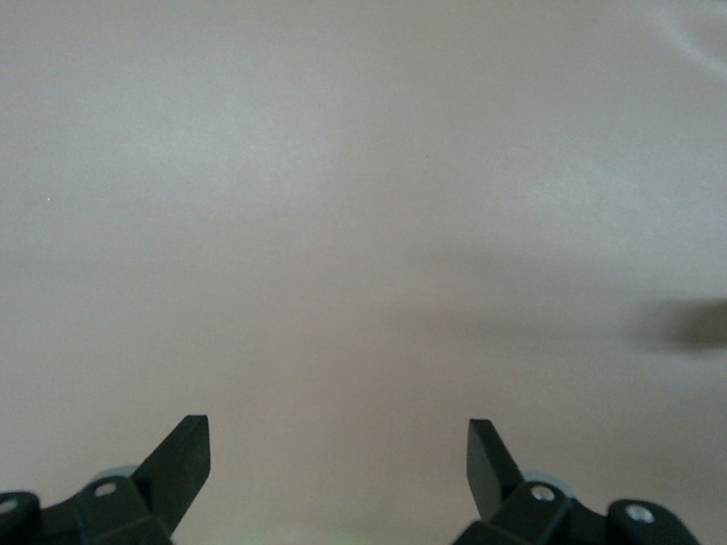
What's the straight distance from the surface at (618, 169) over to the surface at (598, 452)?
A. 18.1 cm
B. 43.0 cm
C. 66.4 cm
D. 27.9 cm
B. 43.0 cm
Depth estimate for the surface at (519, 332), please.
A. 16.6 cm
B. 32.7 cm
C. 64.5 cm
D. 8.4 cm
C. 64.5 cm
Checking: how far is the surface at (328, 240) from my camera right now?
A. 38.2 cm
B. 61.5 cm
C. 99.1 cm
B. 61.5 cm
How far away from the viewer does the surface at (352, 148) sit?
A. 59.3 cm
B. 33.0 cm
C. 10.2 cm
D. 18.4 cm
A. 59.3 cm
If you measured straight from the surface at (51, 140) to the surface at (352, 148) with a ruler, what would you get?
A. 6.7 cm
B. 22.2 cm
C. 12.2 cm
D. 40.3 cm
D. 40.3 cm
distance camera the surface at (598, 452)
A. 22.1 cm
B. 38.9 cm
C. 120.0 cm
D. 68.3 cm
D. 68.3 cm
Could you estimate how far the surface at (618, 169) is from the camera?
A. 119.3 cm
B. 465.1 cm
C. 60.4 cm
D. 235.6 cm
C. 60.4 cm
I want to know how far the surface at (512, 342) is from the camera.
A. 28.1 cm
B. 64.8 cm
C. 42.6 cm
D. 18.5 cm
B. 64.8 cm
